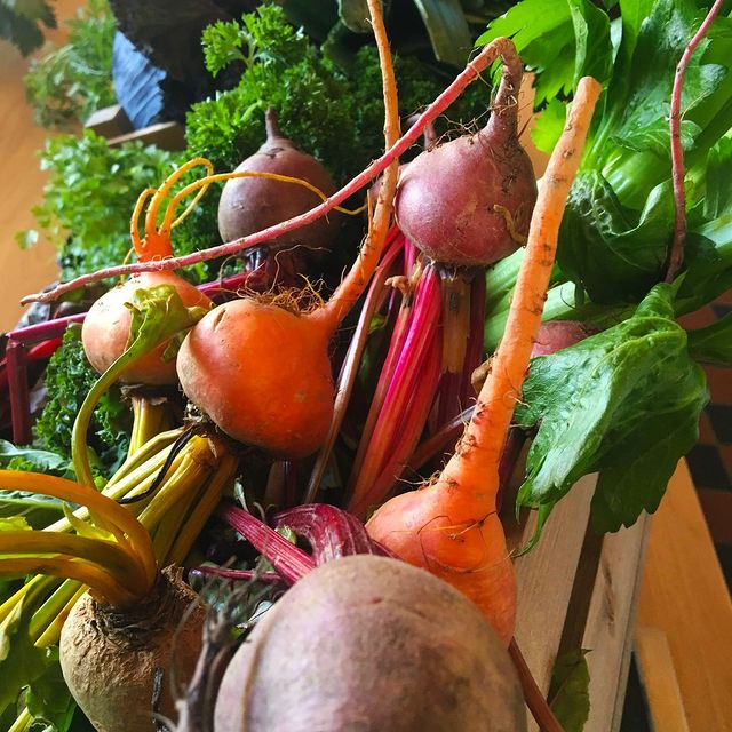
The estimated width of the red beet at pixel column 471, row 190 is 5.5 cm.
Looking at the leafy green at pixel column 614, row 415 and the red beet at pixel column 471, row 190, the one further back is the red beet.
